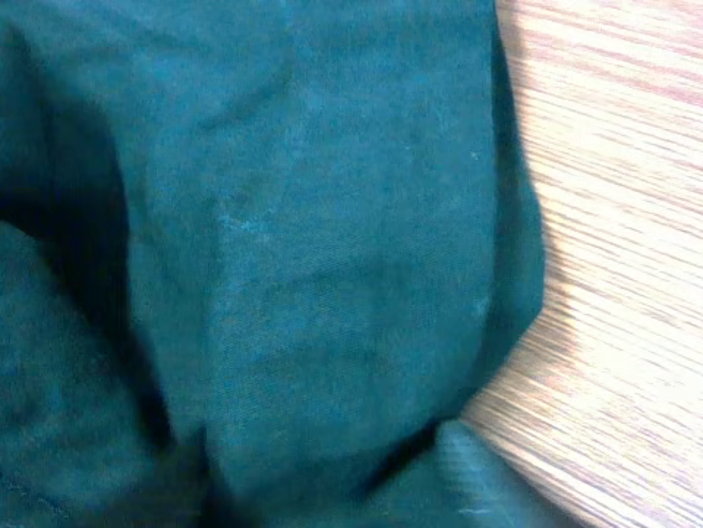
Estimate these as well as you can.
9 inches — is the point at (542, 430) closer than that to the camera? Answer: Yes.
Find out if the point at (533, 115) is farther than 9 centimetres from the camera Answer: Yes.
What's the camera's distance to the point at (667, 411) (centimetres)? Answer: 10.1 centimetres.
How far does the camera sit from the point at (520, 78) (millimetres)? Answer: 148 millimetres.
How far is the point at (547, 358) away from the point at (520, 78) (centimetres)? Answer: 8.9 centimetres.
